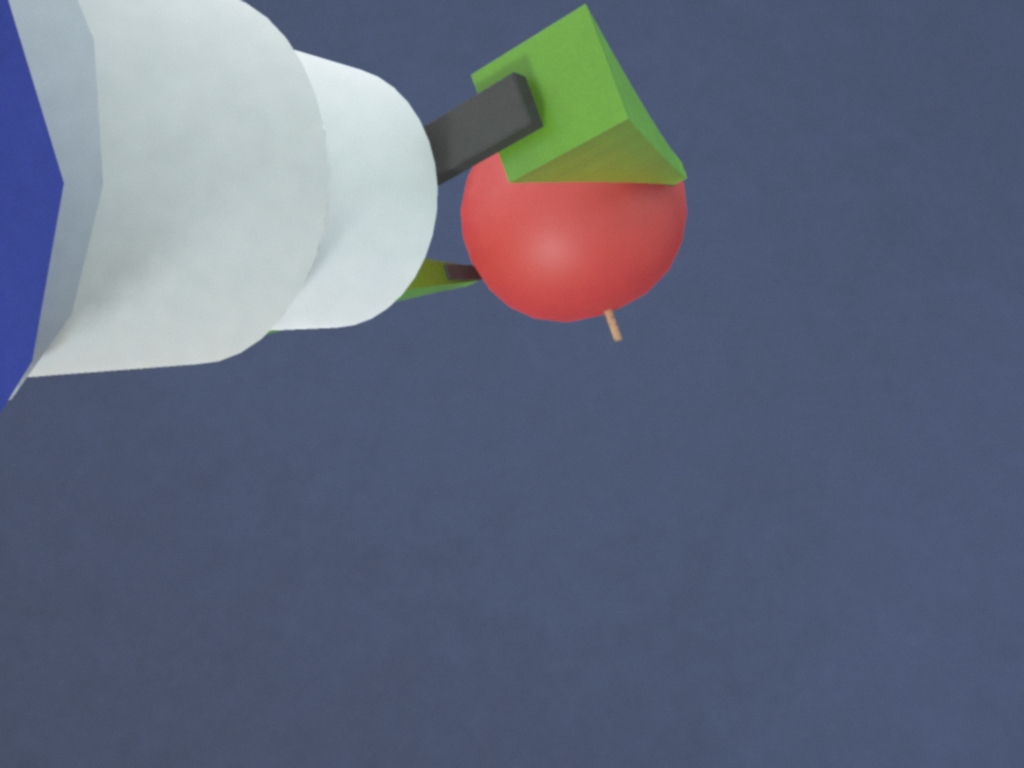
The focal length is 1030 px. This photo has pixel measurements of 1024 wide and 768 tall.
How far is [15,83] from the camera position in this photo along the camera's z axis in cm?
9.6

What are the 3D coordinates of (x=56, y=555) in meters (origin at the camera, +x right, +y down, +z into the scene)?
(-0.585, 0.220, 1.318)

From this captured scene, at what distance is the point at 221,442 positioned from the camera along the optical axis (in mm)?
1388

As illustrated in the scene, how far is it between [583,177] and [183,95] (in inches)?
4.57

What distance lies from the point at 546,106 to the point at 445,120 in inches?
0.86

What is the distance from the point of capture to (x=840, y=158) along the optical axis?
159.3cm

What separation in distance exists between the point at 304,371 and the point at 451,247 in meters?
0.288

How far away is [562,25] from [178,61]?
87 millimetres

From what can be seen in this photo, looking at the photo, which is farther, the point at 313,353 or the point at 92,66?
the point at 313,353

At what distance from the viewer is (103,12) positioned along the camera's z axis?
14.0 centimetres

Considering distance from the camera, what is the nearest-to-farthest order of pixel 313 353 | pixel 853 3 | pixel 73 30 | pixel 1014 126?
pixel 73 30 < pixel 313 353 < pixel 1014 126 < pixel 853 3

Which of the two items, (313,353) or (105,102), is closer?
(105,102)

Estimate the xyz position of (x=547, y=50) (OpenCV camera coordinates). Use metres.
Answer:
(0.007, -0.068, 0.209)

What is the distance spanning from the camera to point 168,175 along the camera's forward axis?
14.5cm

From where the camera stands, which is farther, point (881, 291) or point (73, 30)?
point (881, 291)

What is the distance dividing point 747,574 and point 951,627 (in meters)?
0.252

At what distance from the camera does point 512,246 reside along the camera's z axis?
0.306m

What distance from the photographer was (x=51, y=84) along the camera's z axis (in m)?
0.123

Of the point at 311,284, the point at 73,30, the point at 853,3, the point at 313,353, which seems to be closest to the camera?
the point at 73,30

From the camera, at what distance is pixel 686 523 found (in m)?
1.325

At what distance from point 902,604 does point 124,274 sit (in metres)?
1.282

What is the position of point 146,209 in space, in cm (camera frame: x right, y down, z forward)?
(-5.1, -2.4, 14.3)

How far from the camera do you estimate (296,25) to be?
174.1cm
